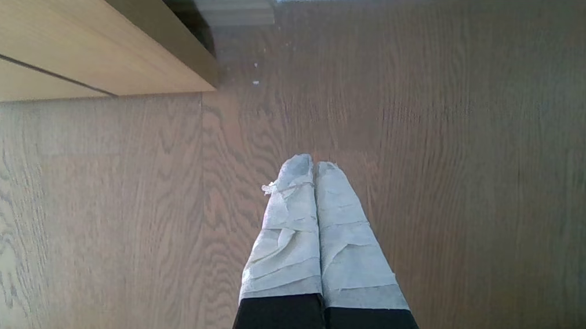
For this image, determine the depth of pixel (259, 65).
Close to 57.2 centimeters.
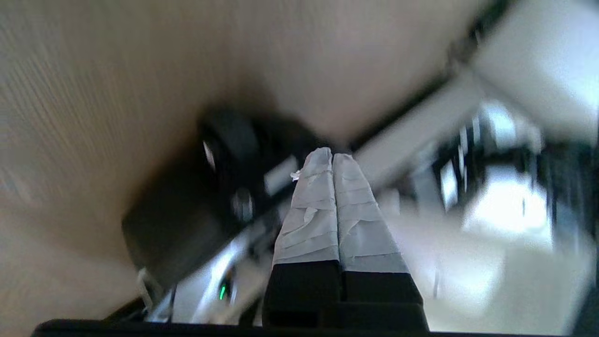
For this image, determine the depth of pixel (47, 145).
Close to 40.2 centimeters.
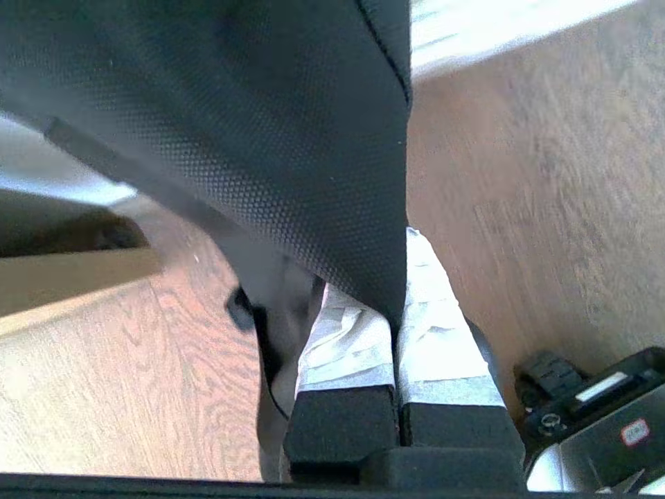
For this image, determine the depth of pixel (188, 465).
Close to 72.0 centimeters.
